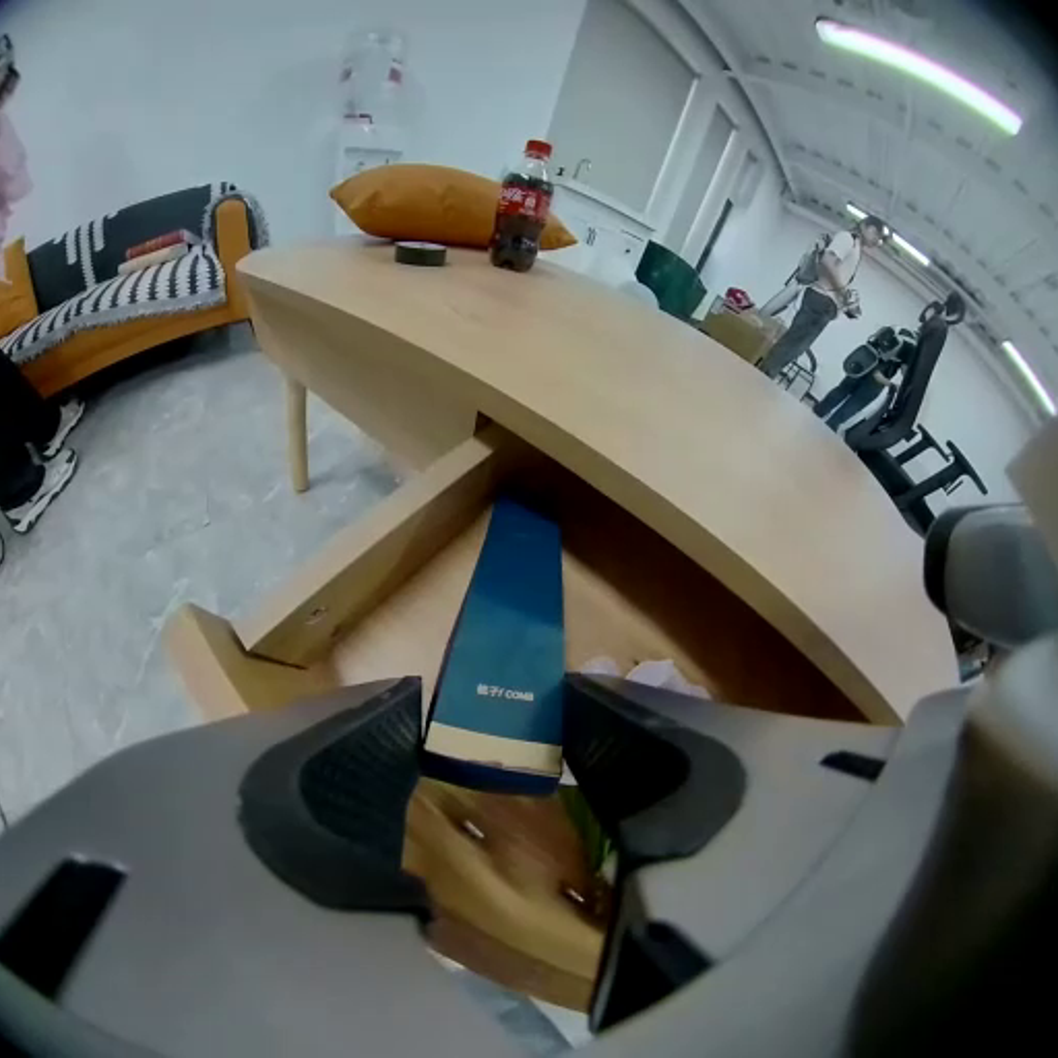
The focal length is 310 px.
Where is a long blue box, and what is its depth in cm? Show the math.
Location: (515, 618)
Edge pixels: (447, 643), (564, 648)
Span in pixels = sqrt((564 - 447)^2 + (648 - 643)^2) = 117 px
Physical span: about 4.0 cm
Depth = focal length * physical span / span in pixels = 310 * 4.0 / 117 = 10.6 cm
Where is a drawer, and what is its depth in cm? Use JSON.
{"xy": [315, 602], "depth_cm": 11.3}
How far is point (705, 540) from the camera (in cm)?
10.3
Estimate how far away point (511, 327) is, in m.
0.177
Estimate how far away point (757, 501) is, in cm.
12.4
